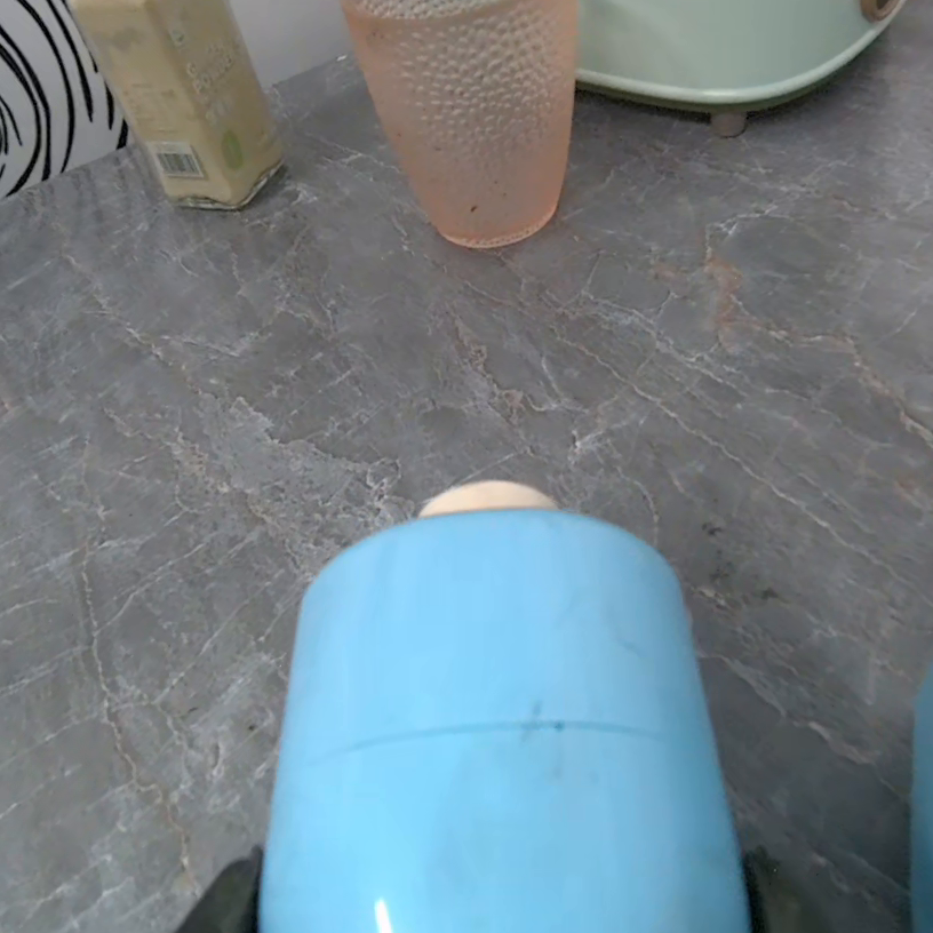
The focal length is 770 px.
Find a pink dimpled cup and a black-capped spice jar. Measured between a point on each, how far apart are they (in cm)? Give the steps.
Pink dimpled cup: pixel (473, 77), depth ≈ 22.7 cm
Black-capped spice jar: pixel (173, 39), depth ≈ 27.8 cm
Offset in the image plane ≈ 11.7 cm
Depth offset = 27.8 - 22.7 = 5.1 cm
Total distance = sqrt(offset in the image plane^2 + depth offset^2) = sqrt(11.7^2 + 5.1^2) = 12.8 cm
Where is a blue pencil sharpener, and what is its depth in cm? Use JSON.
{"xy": [495, 765], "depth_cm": 7.9}
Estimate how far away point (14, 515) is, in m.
0.236
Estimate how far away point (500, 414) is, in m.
0.228
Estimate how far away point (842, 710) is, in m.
0.160
